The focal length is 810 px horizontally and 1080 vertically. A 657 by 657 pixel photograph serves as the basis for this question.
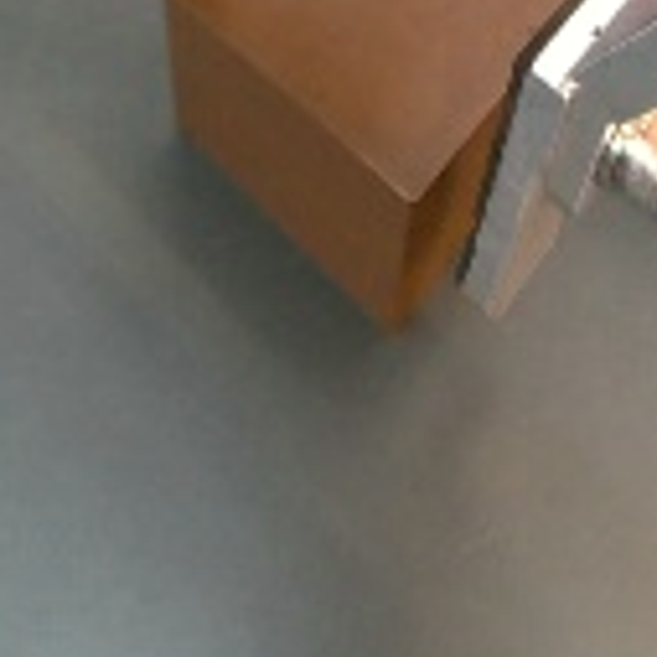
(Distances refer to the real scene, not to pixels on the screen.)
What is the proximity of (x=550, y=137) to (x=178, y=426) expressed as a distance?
7.3 cm

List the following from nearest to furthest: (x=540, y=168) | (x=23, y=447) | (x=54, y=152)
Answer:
(x=540, y=168), (x=23, y=447), (x=54, y=152)

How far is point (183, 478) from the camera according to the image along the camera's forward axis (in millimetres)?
140

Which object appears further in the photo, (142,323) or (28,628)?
(142,323)

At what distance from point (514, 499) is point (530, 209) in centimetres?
3.9

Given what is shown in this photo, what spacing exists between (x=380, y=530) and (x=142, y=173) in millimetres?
75

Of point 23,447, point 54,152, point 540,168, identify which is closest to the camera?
point 540,168

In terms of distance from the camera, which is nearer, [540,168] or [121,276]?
[540,168]

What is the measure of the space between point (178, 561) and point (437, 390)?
5.1cm

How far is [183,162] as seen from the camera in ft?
0.56

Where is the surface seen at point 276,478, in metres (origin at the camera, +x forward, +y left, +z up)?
(0.142, 0.009, -0.019)

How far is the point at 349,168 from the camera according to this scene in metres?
0.14

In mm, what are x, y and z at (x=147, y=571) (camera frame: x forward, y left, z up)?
(133, 30, -30)

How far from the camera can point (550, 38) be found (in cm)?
11.3

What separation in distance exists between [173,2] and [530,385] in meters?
0.09

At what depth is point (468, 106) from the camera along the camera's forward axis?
0.14 metres

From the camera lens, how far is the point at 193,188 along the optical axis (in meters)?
0.17

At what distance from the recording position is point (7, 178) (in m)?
0.17

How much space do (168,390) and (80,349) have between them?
0.02 m

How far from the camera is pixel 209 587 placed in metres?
0.13

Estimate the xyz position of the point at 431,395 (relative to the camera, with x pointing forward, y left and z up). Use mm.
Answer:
(150, -19, -9)

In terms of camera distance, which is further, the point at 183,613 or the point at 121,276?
the point at 121,276

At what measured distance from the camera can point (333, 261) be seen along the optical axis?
15.6cm
